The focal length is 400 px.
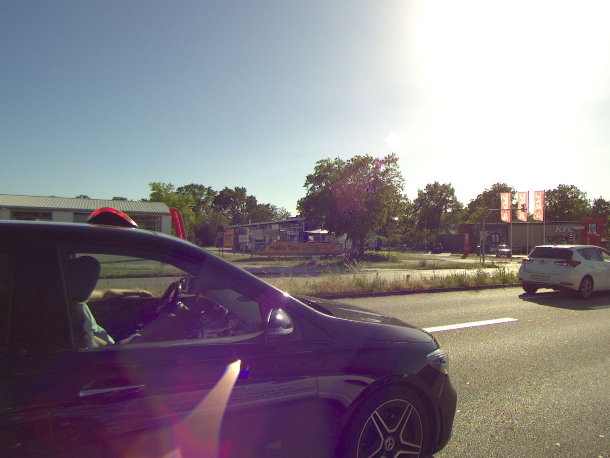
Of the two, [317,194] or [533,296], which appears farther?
[317,194]

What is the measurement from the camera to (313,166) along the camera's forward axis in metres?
32.8

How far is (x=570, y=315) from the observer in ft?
25.0

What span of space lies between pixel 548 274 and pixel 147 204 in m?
55.4

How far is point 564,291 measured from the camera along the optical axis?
11281mm

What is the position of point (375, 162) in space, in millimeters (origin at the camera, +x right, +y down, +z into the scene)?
(5522, -5012, 30726)

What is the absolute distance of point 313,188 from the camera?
30.1 metres

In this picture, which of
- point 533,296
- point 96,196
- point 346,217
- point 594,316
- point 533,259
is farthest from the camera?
point 96,196

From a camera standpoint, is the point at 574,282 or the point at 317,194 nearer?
the point at 574,282

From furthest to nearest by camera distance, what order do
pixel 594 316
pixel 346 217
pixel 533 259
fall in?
1. pixel 346 217
2. pixel 533 259
3. pixel 594 316

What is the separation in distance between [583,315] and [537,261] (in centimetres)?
354

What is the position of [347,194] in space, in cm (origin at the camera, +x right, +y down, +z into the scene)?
(323, -256, 2997)

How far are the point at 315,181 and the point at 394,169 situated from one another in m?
7.01

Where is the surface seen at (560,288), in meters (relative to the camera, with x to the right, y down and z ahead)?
(8.04, 1.78, 12.00)

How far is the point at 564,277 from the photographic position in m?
10.2

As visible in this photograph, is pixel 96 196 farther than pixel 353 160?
Yes

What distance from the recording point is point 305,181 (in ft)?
105

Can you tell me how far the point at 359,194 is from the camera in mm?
31276

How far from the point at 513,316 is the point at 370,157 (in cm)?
2518

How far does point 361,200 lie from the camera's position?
30.3 meters

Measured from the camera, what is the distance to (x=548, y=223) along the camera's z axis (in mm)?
69704

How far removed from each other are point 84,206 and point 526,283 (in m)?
51.6

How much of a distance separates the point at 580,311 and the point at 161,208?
52809mm
